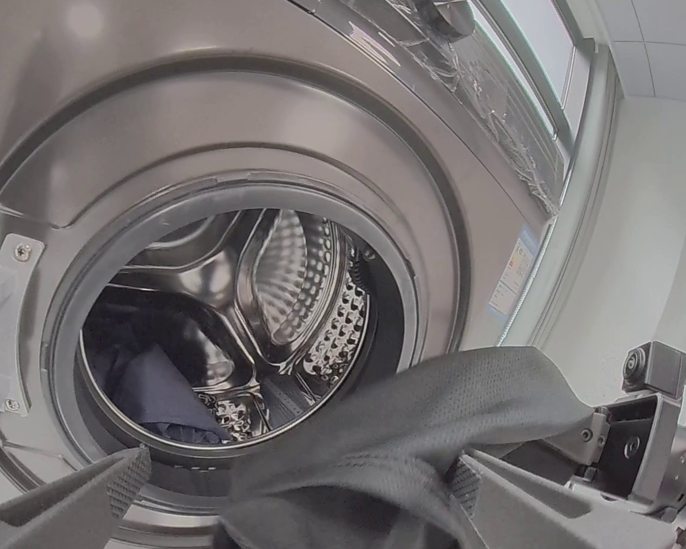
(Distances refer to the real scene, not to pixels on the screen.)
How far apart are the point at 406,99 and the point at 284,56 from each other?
92 mm

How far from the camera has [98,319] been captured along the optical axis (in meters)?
0.38

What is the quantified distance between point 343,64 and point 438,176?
0.12 metres

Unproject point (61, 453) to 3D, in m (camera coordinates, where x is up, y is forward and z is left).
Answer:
(-0.138, 0.151, 0.212)

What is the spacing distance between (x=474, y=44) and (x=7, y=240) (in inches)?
14.48

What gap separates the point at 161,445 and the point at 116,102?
1.043ft

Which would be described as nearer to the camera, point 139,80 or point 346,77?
point 139,80

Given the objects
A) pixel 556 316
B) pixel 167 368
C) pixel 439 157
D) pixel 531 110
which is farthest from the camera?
pixel 556 316

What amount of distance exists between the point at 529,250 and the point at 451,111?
0.23 metres

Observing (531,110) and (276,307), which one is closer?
(531,110)

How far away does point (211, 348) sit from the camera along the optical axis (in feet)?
1.65

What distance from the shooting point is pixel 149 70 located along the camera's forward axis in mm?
125

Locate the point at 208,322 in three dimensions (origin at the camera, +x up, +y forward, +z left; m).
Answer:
(-0.079, 0.474, 0.222)

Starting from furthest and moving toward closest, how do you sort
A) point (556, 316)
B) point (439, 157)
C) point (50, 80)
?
1. point (556, 316)
2. point (439, 157)
3. point (50, 80)

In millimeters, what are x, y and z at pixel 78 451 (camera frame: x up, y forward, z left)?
(-133, 154, 193)

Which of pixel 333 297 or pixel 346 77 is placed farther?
pixel 333 297

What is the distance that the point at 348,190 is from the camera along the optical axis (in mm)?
216

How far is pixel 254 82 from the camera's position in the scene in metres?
0.16

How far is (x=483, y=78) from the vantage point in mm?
235

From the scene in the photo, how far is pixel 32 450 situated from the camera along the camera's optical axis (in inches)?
5.44

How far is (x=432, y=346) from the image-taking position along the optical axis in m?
0.33

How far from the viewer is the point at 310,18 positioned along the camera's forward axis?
0.508ft

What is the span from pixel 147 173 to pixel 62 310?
0.314 feet
